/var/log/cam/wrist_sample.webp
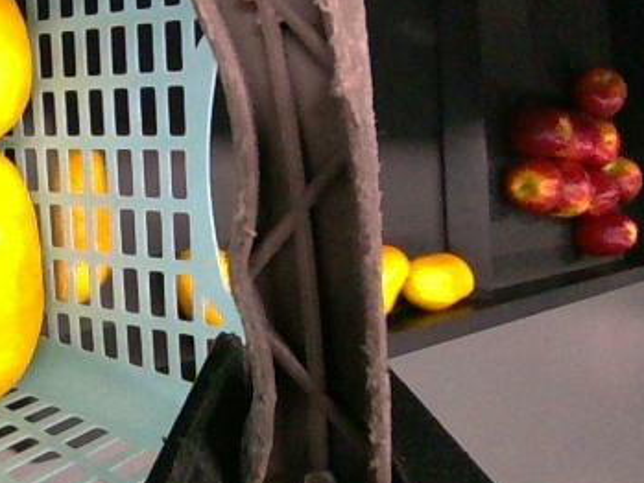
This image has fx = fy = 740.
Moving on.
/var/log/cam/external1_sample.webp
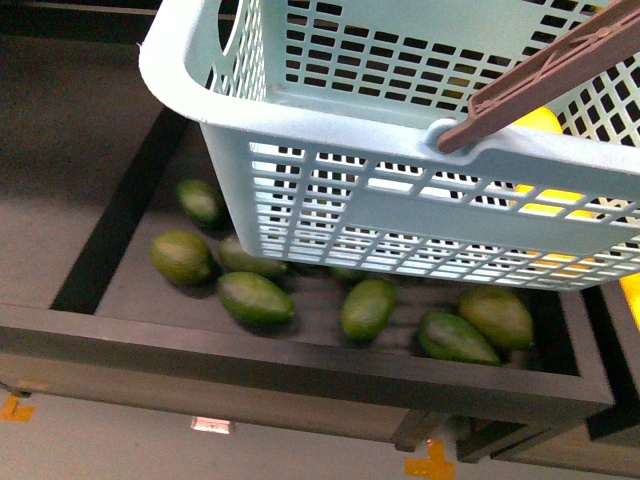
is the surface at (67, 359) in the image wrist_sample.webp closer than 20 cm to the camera No
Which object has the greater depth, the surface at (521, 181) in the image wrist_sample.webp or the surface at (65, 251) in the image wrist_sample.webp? The surface at (521, 181) in the image wrist_sample.webp
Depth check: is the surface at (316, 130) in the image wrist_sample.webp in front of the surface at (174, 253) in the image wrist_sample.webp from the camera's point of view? Yes
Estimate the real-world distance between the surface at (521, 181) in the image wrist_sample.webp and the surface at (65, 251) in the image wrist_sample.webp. 78.2 cm
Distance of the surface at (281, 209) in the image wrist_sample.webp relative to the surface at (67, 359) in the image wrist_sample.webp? 28.3 cm
